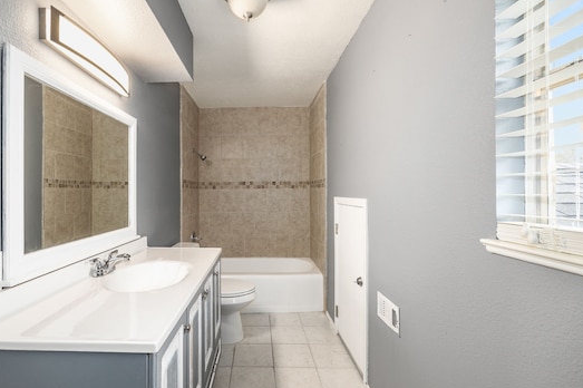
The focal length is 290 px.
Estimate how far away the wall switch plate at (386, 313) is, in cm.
153.3
